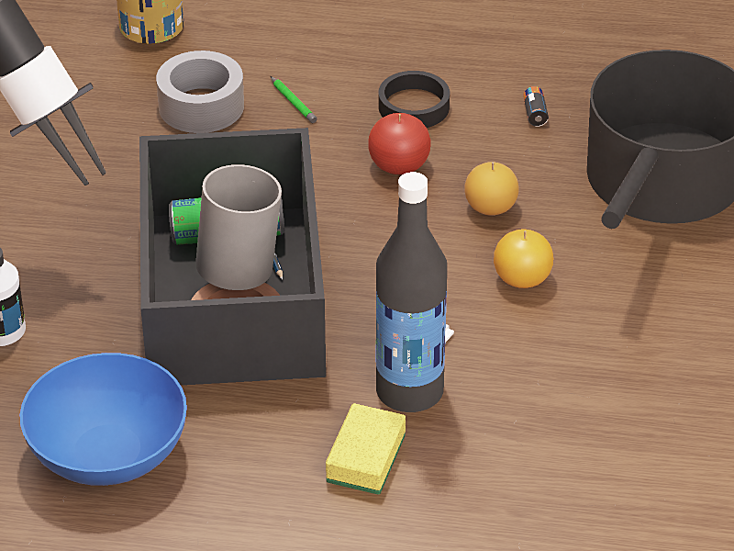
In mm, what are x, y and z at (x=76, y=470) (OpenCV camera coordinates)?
(-303, 203, 2383)

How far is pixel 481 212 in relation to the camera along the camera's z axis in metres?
2.762

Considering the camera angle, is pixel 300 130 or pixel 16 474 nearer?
pixel 16 474

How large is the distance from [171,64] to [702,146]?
26.89 inches

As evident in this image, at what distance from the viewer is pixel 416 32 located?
305.6 centimetres

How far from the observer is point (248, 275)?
2601 mm

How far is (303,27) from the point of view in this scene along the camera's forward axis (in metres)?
3.066

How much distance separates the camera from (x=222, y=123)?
289.8cm

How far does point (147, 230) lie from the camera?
2.576 metres

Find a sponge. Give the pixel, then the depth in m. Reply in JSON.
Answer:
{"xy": [365, 448], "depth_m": 2.445}

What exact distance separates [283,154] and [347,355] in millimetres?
279

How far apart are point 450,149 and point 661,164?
0.976ft

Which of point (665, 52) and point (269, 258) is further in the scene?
point (665, 52)

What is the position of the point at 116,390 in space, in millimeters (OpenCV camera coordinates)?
(-277, 127, 2523)

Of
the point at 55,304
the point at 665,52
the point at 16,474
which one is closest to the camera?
the point at 16,474

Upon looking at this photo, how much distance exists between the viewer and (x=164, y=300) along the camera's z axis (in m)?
2.661

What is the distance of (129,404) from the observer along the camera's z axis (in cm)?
252.0

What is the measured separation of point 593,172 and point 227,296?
48.8cm
